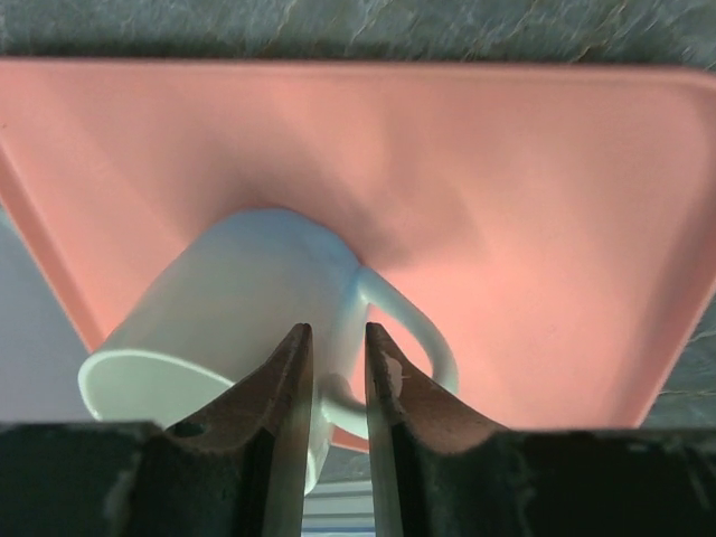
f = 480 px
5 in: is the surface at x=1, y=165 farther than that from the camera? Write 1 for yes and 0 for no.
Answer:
1
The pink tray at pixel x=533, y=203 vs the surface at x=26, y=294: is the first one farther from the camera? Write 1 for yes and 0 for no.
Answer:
0
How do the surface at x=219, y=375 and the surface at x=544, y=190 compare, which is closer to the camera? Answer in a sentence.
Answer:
In the comparison between the surface at x=219, y=375 and the surface at x=544, y=190, the closer to the camera is the surface at x=219, y=375.
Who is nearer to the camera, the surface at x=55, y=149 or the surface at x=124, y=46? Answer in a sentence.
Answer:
In the comparison between the surface at x=55, y=149 and the surface at x=124, y=46, the closer to the camera is the surface at x=124, y=46.
